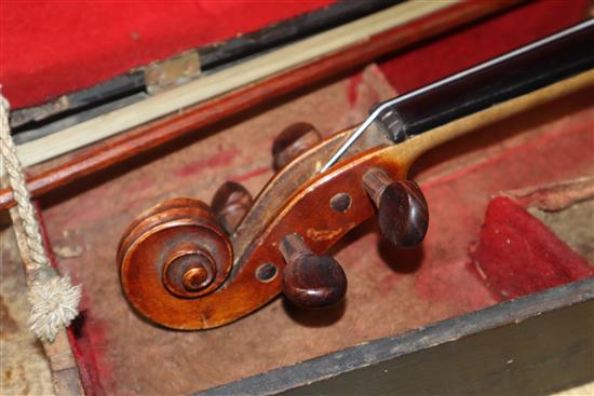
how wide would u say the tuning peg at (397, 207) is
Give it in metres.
It measures about 0.018m.
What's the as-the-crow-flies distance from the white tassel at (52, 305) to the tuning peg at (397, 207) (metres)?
About 0.126m, straight-line.
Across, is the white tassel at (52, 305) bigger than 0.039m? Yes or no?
No.
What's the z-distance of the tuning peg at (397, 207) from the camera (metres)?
It's roughly 0.501m from the lens.
